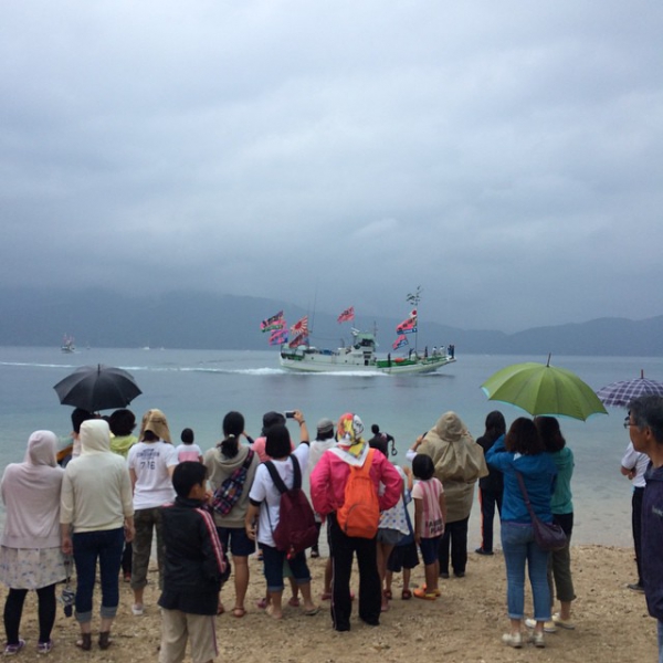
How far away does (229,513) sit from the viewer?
4984mm

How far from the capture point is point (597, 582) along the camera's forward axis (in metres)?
6.38

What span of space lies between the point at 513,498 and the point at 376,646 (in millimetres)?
1481

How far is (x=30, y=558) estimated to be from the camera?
414cm

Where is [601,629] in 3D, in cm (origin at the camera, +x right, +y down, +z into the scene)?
(221, 243, 500)

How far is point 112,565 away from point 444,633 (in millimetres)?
2599

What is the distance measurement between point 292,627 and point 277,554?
60 cm

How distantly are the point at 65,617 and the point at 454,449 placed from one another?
370cm

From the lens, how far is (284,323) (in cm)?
7131

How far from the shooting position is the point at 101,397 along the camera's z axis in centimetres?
564

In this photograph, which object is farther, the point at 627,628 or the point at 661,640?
the point at 627,628

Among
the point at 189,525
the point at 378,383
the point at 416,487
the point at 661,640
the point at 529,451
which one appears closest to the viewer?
the point at 661,640

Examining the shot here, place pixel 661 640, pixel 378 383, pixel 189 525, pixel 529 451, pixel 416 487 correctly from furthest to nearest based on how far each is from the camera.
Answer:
1. pixel 378 383
2. pixel 416 487
3. pixel 529 451
4. pixel 189 525
5. pixel 661 640

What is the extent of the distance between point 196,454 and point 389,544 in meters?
2.08

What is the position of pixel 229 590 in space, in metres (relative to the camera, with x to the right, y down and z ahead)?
(-1.00, 2.53, 5.97)

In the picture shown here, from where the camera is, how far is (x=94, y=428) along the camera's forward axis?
4.25 m

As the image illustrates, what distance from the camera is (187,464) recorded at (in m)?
3.54

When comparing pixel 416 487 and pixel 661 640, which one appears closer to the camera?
pixel 661 640

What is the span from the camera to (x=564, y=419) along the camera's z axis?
27.4 meters

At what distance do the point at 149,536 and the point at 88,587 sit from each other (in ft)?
3.49

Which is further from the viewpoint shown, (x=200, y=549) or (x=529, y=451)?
(x=529, y=451)

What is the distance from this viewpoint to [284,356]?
257 ft

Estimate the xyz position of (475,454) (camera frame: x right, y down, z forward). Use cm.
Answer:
(140, 120, 595)
